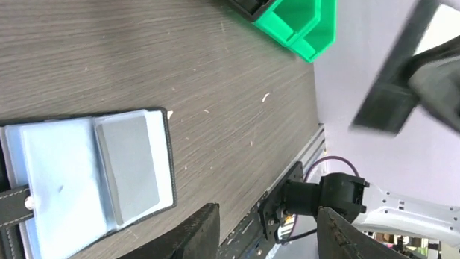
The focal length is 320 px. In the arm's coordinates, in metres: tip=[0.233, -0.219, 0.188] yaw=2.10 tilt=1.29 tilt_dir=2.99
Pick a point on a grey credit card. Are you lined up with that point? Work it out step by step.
Grey credit card: at (128, 170)
Going straight down, the gripper lands at: (55, 192)
Error right in the image ≈ 0.064 m
Error up in the image ≈ 0.012 m
Image right, in the arm's axes = (cos(yaw), sin(yaw)) = (cos(2.10), sin(2.10)) = (-0.505, 0.863)
Image up, in the arm's axes = (-sin(yaw), cos(yaw)) = (-0.863, -0.505)
Move = error right * image right + error up * image up = 0.064 * (-0.505, 0.863) + 0.012 * (-0.863, -0.505) = (-0.043, 0.049) m
Target = tip + move = (0.233, -0.219) + (-0.043, 0.049) = (0.190, -0.170) m
Length of the move = sqrt((-0.043)^2 + 0.049^2) = 0.065 m
Lined up (within 0.02 m)? 0.065 >= 0.02, so no
